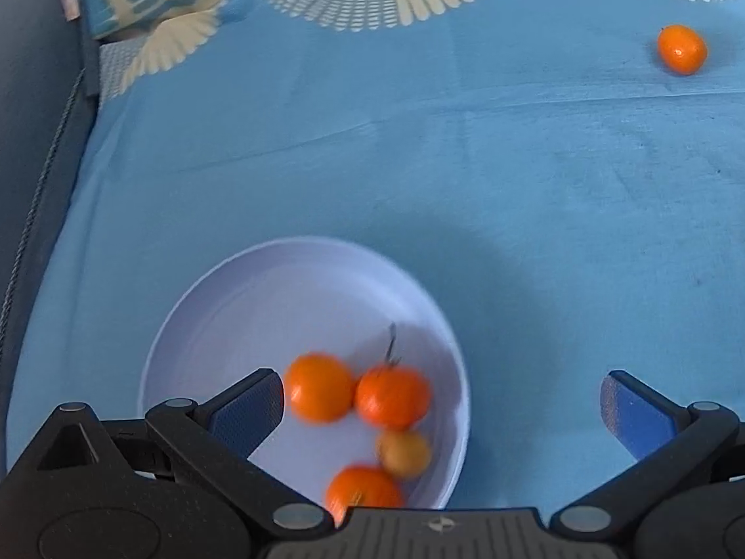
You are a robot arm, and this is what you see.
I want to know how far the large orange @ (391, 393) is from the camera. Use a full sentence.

The distance between the camera and the large orange @ (391, 393) comes out to 22.6cm.

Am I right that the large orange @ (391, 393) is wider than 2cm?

Yep.

